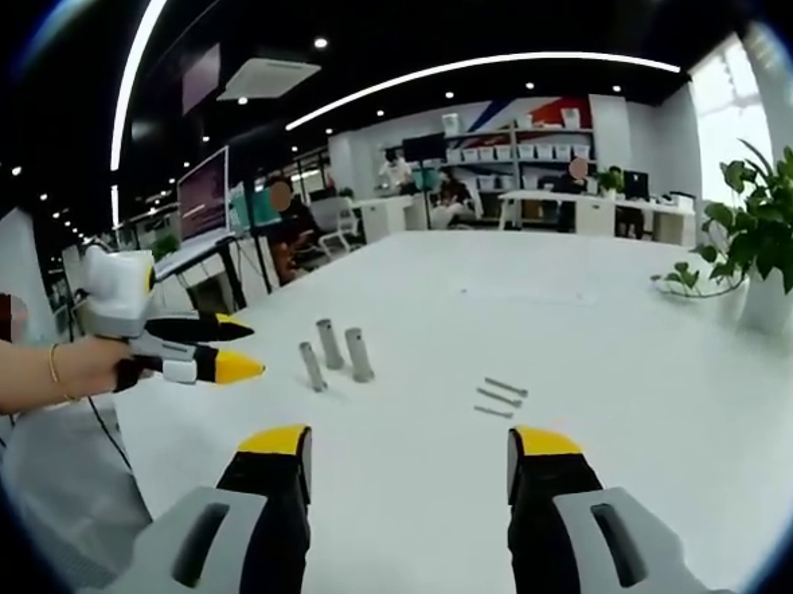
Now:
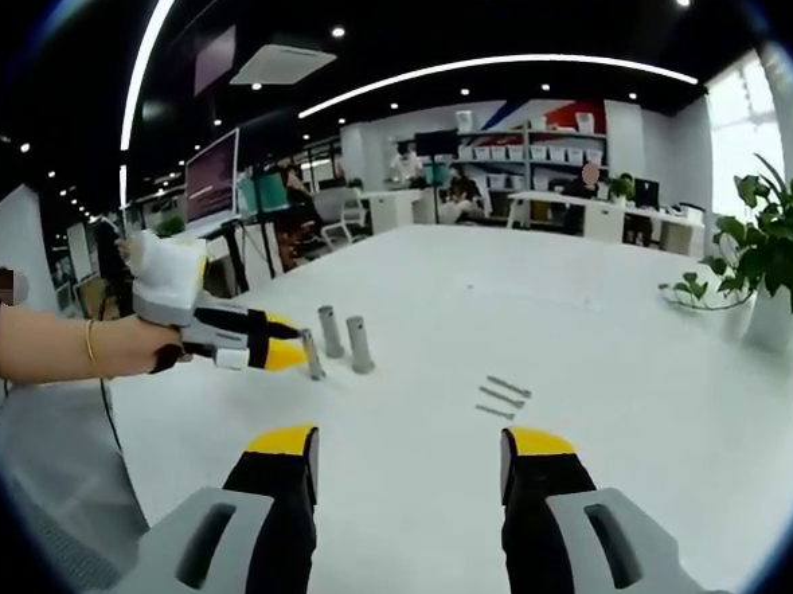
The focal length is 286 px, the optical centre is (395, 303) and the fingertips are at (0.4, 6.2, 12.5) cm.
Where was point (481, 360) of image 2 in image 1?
[477, 363]
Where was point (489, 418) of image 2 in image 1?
[488, 418]
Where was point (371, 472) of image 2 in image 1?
[373, 477]
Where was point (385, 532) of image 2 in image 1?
[386, 535]
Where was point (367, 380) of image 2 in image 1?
[367, 389]
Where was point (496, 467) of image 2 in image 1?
[502, 467]
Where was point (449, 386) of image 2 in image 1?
[447, 390]
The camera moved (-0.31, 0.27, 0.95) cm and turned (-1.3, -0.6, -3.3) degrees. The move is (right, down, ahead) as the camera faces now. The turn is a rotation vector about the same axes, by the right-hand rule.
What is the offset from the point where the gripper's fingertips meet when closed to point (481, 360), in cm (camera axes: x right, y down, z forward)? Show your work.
Match in image 1: (477, 363)
Lens distortion: small
With the camera's turn undone = (477, 363) rotated by (1.3, 0.6, 3.3) degrees = (476, 361)
Disparity in x = 476 - 481 = -5 px, too small to triangulate
Depth by eye: about 31.9 cm
Right of the camera: about 10.1 cm
Down from the camera: about 6.7 cm
Offset = (right, down, depth) - fingertips = (10.1, 6.7, 31.9) - (0.4, 6.2, 12.5) = (9.7, 0.5, 19.4) cm
If I closed now, would that point be between the fingertips? no
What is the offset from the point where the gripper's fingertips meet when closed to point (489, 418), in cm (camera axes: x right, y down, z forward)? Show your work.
Match in image 1: (488, 418)
Lens distortion: small
With the camera's turn undone = (488, 418) rotated by (1.3, 0.6, 3.3) degrees = (484, 416)
Disparity in x = 484 - 489 = -5 px, too small to triangulate
Depth by eye: about 24.0 cm
Right of the camera: about 8.7 cm
Down from the camera: about 10.6 cm
Offset = (right, down, depth) - fingertips = (8.7, 10.6, 24.0) - (0.4, 6.2, 12.5) = (8.3, 4.4, 11.5) cm
If I closed now, would that point be between the fingertips? no
